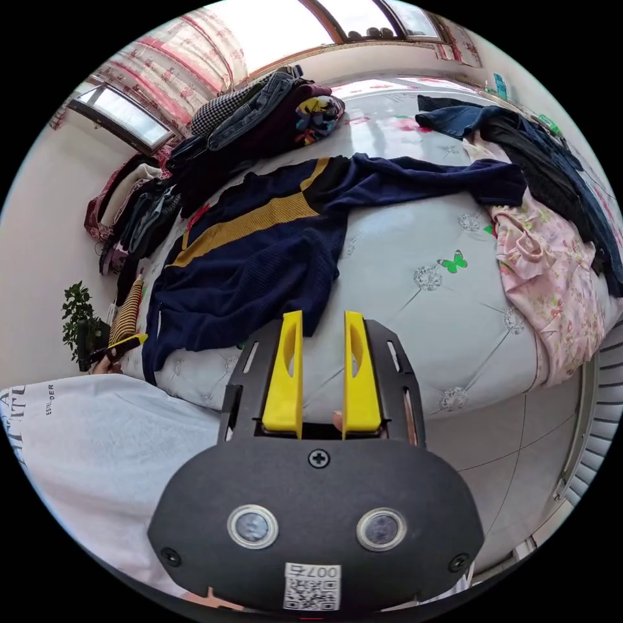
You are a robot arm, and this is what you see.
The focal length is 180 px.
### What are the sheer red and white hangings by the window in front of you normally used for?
Covering the window and blocking light

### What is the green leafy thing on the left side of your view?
A plant

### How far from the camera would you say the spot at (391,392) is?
6.7 centimeters

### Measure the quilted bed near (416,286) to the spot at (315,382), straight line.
15.6 centimeters

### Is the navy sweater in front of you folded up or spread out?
The navy sweater is spread out.

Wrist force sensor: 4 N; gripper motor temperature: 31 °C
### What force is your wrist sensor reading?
My wrist force sensor is reading 4 N.

